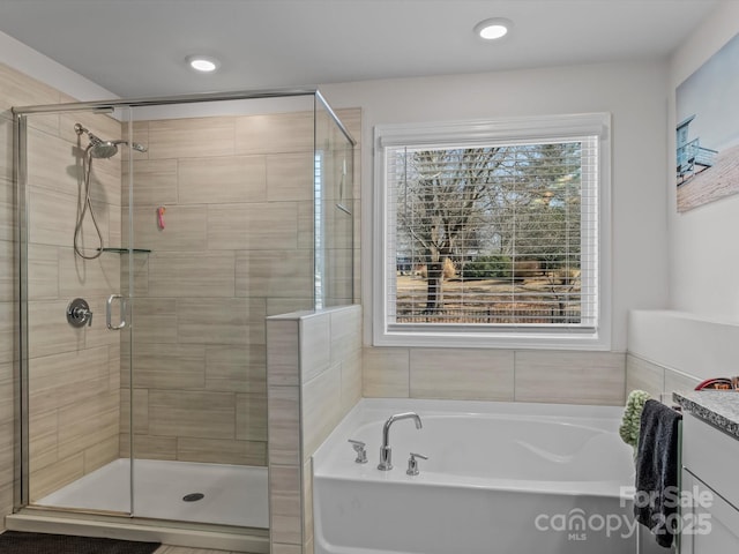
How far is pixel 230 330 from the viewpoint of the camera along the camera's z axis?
255 cm

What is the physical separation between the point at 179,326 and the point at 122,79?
5.24 feet

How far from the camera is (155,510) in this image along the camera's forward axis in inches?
95.4

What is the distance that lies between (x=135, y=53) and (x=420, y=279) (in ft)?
6.66

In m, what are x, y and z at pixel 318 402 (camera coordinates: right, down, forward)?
(-0.22, 0.55, 2.17)

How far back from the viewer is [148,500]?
2.45 metres

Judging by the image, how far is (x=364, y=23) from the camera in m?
2.37

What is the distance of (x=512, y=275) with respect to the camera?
9.69ft

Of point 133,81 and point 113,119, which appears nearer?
point 113,119

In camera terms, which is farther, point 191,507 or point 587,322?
point 587,322

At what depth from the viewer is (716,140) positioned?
7.14 feet

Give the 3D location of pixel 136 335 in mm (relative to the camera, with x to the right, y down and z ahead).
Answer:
(-1187, 298, 2527)

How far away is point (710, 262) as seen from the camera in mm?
2281

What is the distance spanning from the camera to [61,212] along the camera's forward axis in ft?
8.29

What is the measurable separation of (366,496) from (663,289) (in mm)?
1981

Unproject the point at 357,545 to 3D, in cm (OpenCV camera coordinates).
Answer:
(-5, 111, 205)

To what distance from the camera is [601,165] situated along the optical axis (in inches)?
110

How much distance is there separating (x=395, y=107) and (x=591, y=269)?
151 cm

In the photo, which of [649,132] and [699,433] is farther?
[649,132]

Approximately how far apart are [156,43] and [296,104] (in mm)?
837

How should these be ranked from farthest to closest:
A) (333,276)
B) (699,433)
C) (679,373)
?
1. (333,276)
2. (679,373)
3. (699,433)

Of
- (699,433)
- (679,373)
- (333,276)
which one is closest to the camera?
(699,433)

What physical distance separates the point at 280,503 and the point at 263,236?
1239 mm
